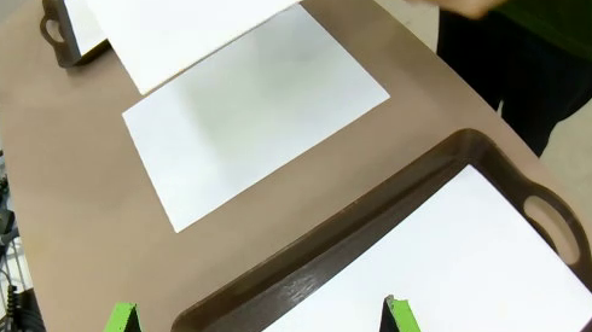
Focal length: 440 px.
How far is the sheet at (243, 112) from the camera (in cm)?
56.1
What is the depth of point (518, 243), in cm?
37.8
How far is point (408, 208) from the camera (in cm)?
42.6
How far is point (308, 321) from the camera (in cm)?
40.8
